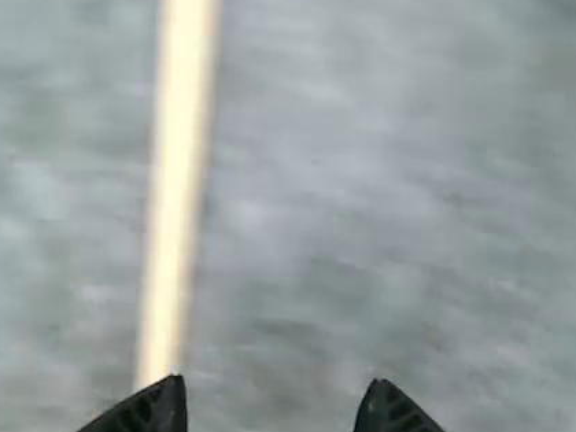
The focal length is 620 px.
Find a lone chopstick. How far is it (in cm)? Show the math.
Location: (176, 176)
Edge pixels: (153, 177), (201, 180)
Span in the image = √((201 − 153)² + (180 − 177)²) = 48 px
Physical span ≈ 1.0 cm
Distance from the camera = focal length × physical span ÷ span in the image = 620 × 1.0 ÷ 48 = 12.9 cm
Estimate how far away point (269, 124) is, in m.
0.129
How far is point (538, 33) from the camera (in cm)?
12.6
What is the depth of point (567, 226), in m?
0.142
